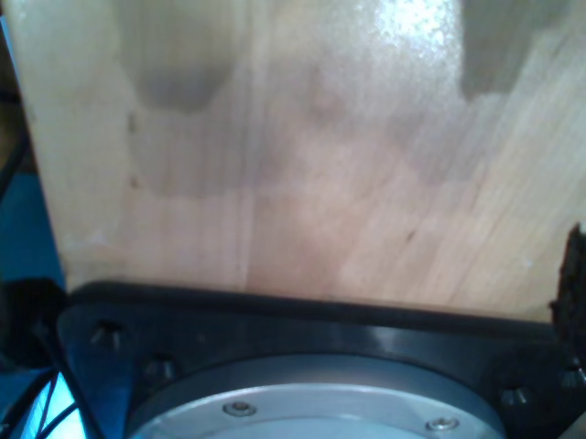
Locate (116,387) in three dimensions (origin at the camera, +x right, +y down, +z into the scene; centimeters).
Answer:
(-4.8, 4.6, 15.6)

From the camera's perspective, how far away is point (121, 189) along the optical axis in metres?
0.117

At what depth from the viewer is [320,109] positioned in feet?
0.338

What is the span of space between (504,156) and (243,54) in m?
0.054

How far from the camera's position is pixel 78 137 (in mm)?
108

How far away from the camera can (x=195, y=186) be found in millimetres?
116

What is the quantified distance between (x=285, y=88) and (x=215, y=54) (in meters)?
0.013

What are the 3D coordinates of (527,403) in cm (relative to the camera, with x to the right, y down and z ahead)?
(6.9, 5.2, 16.3)

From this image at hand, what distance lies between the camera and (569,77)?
0.098 meters

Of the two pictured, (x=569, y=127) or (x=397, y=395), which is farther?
(x=397, y=395)

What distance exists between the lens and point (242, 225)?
123mm

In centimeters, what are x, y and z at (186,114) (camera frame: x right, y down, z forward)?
(-1.9, -2.0, 10.4)

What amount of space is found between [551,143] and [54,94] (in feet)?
0.306

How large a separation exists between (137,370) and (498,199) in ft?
0.332

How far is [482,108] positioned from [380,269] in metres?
0.046

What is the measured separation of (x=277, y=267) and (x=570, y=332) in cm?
6.8

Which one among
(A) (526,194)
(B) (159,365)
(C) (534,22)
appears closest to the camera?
(C) (534,22)

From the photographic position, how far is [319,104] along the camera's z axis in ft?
0.336

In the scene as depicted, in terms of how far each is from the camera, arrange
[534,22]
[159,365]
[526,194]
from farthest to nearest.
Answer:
[159,365]
[526,194]
[534,22]

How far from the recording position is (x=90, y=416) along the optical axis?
165mm

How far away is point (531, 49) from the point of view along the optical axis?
0.312 feet

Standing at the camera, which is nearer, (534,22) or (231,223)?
(534,22)
